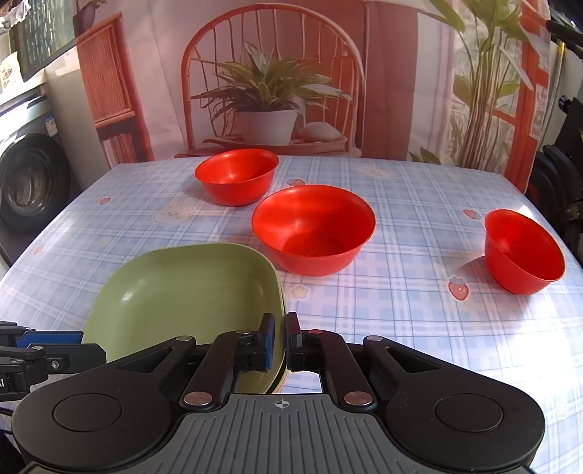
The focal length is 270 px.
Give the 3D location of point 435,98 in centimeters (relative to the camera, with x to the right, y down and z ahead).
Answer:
(35.3, -35.0, 46.2)

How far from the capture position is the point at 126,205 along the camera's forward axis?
0.421 metres

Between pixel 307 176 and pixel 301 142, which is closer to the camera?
pixel 307 176

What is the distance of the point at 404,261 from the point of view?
0.274 metres

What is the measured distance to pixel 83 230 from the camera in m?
0.380

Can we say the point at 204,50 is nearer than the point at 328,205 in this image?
No

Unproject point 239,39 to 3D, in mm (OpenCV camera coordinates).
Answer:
(-84, -457, 445)

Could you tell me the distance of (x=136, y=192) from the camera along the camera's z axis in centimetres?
45.3

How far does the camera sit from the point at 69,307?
0.847 feet

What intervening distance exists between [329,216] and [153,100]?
575mm

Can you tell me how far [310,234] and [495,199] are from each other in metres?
0.351

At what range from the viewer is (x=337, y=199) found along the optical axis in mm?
297

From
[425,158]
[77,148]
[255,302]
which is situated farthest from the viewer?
[77,148]

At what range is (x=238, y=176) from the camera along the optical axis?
1.369ft

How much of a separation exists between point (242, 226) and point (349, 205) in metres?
0.135

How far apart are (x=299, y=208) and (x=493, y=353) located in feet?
0.850

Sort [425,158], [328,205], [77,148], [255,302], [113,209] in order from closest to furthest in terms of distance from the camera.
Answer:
1. [255,302]
2. [328,205]
3. [113,209]
4. [425,158]
5. [77,148]

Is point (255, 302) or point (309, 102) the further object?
point (309, 102)

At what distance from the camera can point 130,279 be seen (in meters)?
0.198

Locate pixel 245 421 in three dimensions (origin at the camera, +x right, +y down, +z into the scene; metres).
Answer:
(-0.007, 0.035, 0.049)

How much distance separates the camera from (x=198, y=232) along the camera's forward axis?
34.2cm

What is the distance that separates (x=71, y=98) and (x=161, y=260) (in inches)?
55.23

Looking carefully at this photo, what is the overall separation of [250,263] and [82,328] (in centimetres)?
21.2
